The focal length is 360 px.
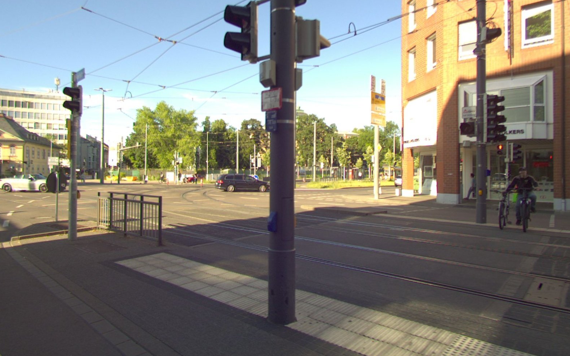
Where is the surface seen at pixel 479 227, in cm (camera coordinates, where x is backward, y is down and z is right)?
(-1031, 132, 534)

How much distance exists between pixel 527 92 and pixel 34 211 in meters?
22.3

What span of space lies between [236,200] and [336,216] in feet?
28.2

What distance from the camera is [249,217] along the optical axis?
40.0 feet

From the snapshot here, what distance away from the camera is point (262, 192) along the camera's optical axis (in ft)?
98.5

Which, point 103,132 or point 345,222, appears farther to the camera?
point 103,132

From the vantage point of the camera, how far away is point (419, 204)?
21.0 m

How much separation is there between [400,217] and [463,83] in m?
11.5

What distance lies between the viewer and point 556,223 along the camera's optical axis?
12.3 metres

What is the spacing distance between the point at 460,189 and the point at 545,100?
5.74 metres

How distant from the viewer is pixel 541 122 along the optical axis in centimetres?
1777

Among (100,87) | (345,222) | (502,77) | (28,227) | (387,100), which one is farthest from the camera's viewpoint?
(100,87)

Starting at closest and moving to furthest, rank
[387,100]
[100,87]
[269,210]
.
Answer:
1. [269,210]
2. [387,100]
3. [100,87]

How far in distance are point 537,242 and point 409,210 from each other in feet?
25.7

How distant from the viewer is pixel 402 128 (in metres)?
27.2

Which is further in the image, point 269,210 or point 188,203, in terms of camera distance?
point 188,203

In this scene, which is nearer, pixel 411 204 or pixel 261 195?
pixel 411 204

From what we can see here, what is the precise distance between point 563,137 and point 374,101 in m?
9.27

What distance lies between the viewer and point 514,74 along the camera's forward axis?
18650 millimetres

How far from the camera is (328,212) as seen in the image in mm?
13541

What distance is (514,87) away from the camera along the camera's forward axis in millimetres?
18076

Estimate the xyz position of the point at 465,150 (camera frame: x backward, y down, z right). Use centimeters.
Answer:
(-2346, -169, 1137)

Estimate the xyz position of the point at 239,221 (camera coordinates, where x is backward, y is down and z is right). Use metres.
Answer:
(-11.21, 1.29, -1.42)
